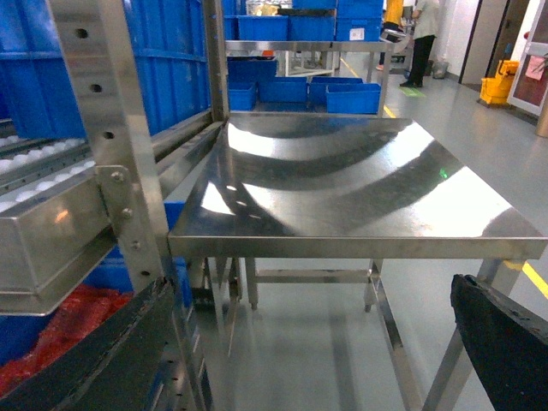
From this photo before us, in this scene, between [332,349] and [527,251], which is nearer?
[527,251]

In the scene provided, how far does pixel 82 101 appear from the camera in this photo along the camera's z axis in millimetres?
355

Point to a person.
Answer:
(424,38)

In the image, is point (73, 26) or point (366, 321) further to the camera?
point (366, 321)

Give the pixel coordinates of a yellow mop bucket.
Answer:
[497,81]

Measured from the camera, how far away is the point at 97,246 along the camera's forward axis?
409 millimetres

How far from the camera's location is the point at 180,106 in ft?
2.823

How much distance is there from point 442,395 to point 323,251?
46.7 cm

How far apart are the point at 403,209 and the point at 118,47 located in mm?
448

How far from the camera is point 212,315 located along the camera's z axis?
59.7 centimetres

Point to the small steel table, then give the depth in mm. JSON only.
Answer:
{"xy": [342, 193], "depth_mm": 608}

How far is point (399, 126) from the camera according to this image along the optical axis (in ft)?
3.153

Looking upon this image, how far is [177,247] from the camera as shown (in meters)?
0.488

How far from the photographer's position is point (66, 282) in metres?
0.349

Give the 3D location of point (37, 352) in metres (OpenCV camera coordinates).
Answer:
(-0.532, 0.306, 0.757)

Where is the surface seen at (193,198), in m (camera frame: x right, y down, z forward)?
(-0.145, -0.026, 0.588)

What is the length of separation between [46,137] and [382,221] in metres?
0.726

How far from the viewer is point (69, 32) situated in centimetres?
32.0

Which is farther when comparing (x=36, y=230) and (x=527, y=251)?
(x=527, y=251)

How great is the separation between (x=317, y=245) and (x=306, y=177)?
0.684ft
